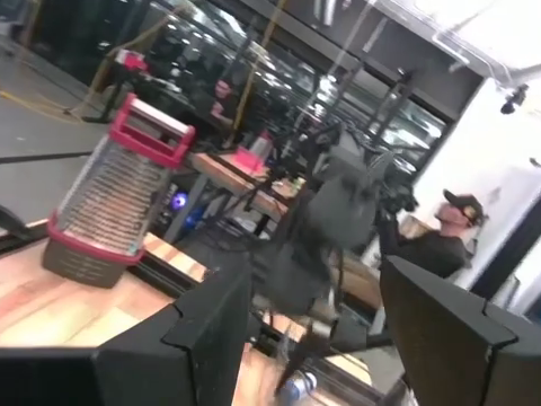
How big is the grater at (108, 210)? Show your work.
Real span: about 30.7 cm
Endpoints: (72, 278), (163, 112)
Span in pixels = sqrt((163 - 72)^2 + (278 - 112)^2) = 189 px
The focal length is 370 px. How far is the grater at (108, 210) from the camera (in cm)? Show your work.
Depth = focal length * real span / span in pixels = 370 * 30.7 / 189 = 60.1 cm
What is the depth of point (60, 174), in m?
2.835
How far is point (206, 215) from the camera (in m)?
2.958
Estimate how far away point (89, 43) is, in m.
4.695
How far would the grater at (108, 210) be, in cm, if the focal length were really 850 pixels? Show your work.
Depth = focal length * real span / span in pixels = 850 * 30.7 / 189 = 138.1 cm
